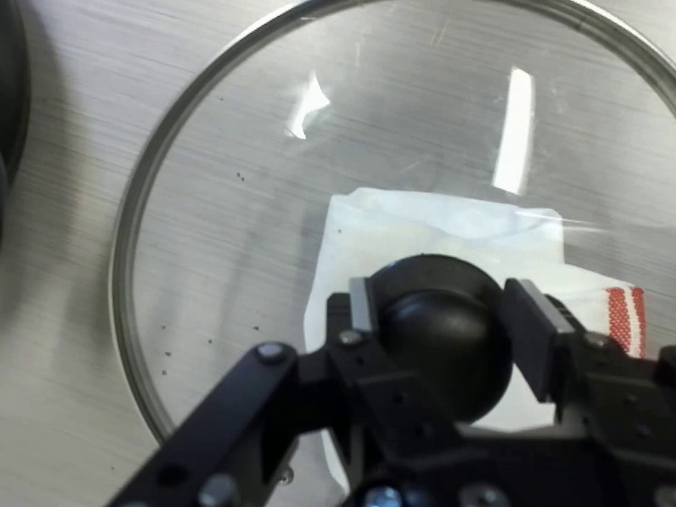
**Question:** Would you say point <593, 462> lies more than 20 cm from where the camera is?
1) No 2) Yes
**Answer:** 1

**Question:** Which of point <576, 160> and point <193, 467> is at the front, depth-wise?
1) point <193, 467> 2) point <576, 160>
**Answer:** 1

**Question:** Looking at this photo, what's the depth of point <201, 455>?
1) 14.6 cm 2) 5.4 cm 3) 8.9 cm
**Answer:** 3

